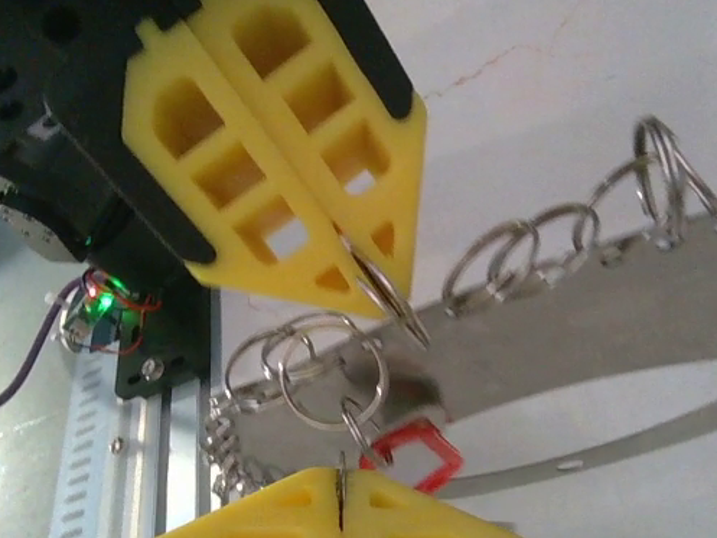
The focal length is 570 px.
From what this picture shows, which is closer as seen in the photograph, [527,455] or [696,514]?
[696,514]

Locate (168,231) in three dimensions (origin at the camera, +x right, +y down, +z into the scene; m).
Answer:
(-0.032, -0.006, 0.095)

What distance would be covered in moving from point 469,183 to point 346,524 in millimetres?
282

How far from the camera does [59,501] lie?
338 millimetres

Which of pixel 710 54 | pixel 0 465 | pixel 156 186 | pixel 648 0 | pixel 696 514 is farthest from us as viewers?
pixel 0 465

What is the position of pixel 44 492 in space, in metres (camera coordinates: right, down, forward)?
(-0.202, 0.144, 0.348)

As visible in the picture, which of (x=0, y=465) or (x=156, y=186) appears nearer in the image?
(x=156, y=186)

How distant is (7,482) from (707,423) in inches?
16.17

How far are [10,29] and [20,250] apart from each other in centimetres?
51.3

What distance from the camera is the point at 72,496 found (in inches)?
13.17

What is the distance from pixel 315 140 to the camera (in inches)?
3.82

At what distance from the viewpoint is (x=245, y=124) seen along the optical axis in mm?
93

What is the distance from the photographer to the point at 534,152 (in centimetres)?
32.4

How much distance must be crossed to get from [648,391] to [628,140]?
5.40 inches

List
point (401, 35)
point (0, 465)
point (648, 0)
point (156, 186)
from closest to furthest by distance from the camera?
point (156, 186) → point (648, 0) → point (0, 465) → point (401, 35)

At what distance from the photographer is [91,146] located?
90 millimetres

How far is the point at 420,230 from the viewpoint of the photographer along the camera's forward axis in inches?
12.96

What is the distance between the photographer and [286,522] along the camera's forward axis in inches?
2.75

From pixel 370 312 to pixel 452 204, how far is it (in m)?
0.232

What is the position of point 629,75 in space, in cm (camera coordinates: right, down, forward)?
(15.0, -10.7, 32.3)

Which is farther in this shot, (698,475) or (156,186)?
(698,475)

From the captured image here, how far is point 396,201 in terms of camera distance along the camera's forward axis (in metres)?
0.102

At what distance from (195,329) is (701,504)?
275 mm
